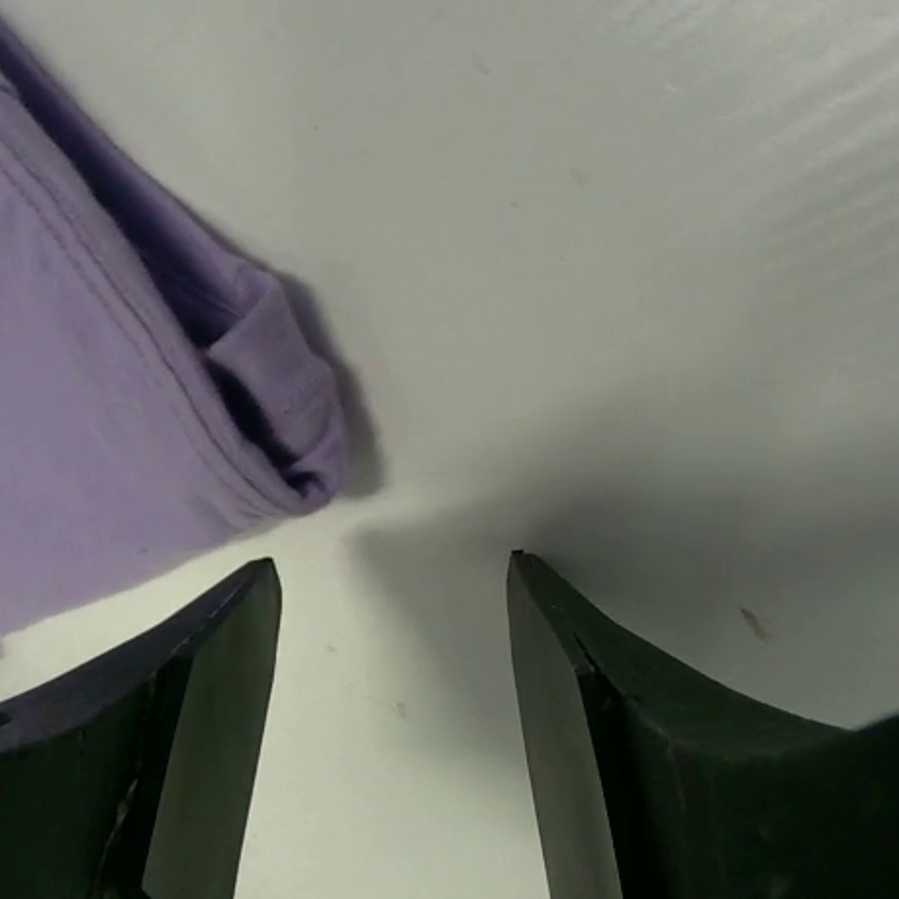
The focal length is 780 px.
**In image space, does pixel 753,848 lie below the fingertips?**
yes

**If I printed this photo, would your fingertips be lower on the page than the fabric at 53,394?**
yes

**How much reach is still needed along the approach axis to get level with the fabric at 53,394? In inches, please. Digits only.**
2.2

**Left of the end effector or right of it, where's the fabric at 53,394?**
left

